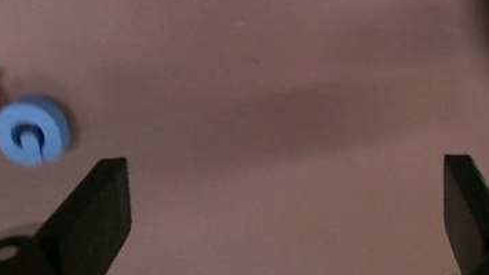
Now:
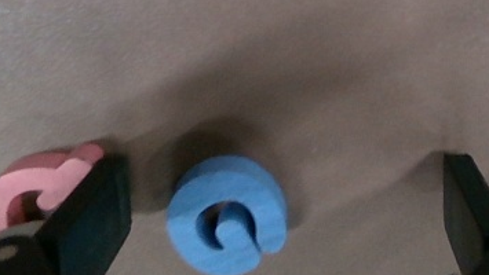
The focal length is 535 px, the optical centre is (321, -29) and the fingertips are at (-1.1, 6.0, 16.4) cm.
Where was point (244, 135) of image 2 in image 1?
[56, 87]
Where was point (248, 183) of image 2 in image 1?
[46, 117]
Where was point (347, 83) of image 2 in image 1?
[121, 76]
